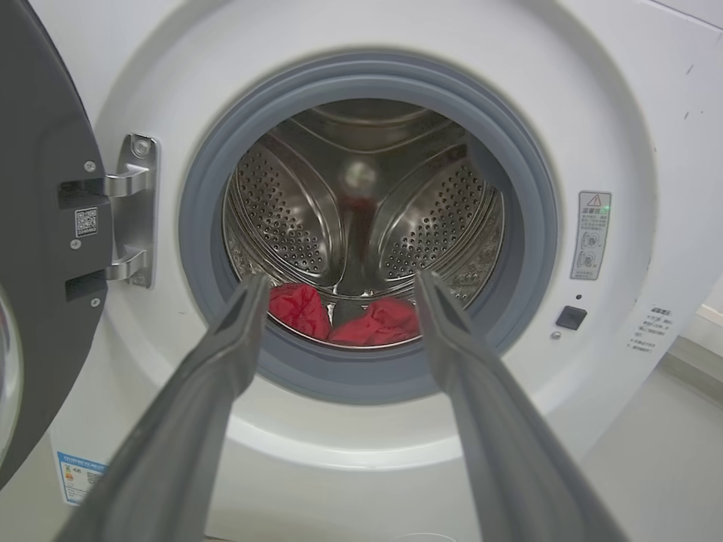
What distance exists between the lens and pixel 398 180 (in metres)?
0.699

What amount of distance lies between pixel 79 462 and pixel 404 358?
0.423 meters

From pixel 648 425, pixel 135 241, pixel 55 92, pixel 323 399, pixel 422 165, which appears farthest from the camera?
pixel 648 425

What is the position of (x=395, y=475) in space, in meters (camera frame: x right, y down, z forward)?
(0.039, 0.239, 0.440)

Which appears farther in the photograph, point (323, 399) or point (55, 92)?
point (323, 399)

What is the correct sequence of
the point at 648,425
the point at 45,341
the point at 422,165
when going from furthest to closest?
the point at 648,425 → the point at 422,165 → the point at 45,341

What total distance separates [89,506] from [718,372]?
1909mm

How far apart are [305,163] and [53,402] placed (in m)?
0.509

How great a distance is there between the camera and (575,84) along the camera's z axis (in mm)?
273

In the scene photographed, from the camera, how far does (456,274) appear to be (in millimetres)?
739

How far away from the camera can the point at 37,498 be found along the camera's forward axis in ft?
1.628

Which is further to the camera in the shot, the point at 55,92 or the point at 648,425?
the point at 648,425

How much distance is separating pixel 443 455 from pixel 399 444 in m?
0.051

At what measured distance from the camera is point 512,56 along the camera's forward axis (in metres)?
0.266

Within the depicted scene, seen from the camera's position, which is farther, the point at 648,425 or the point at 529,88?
the point at 648,425

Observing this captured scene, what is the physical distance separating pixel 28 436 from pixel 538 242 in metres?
0.447

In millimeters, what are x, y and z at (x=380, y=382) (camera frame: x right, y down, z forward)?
(20, 122, 409)

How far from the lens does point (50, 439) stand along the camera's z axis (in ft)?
1.396

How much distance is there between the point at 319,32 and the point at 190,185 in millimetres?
160

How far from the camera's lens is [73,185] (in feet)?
0.809

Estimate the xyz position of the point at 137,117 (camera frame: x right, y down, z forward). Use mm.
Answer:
(-180, -124, 286)

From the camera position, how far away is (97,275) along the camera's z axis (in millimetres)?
289

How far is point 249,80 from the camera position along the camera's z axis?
0.907 feet
